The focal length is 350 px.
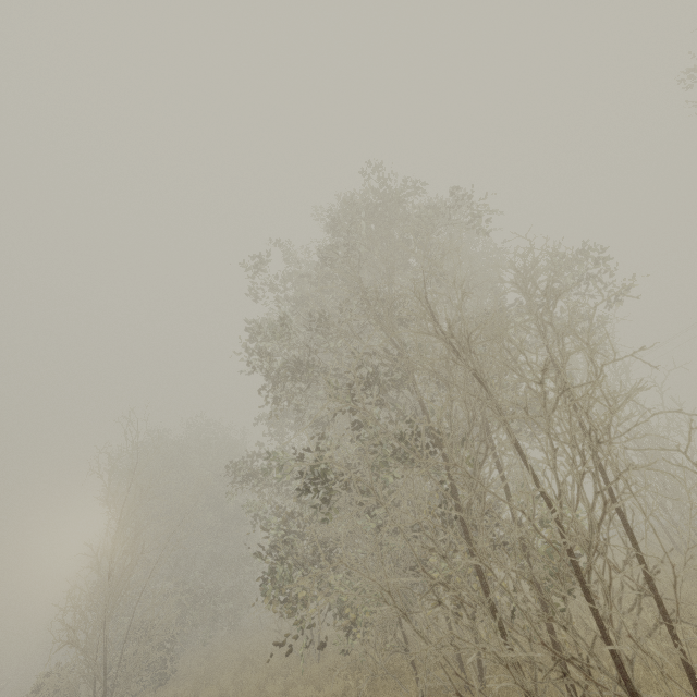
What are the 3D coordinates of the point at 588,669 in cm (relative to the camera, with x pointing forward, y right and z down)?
(394, 272, 363)

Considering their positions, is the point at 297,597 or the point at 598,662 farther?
the point at 297,597

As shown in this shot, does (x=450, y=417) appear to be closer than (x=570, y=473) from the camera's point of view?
No

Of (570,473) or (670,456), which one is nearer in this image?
(570,473)

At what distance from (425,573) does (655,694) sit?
14.2 ft

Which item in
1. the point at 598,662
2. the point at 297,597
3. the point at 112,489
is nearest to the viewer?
the point at 598,662

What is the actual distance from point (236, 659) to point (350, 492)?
48.5 ft

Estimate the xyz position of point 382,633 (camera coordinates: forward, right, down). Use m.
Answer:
(8.15, 0.80, 6.66)

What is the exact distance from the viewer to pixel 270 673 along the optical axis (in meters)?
13.4

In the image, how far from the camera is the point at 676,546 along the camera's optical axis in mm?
12367

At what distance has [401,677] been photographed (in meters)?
9.27

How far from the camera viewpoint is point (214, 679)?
15727 millimetres

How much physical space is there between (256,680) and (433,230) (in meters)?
17.3

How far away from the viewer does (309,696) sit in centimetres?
1070

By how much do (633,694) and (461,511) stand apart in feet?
9.11

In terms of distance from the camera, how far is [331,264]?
10.8 m

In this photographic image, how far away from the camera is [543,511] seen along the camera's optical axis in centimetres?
741

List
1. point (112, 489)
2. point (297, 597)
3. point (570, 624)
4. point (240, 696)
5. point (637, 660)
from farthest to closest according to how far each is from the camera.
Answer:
point (112, 489), point (240, 696), point (297, 597), point (637, 660), point (570, 624)

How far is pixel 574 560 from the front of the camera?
418 cm

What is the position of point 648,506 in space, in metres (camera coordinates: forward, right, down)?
(12.82, 11.04, 5.83)

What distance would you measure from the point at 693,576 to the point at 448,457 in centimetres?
1032
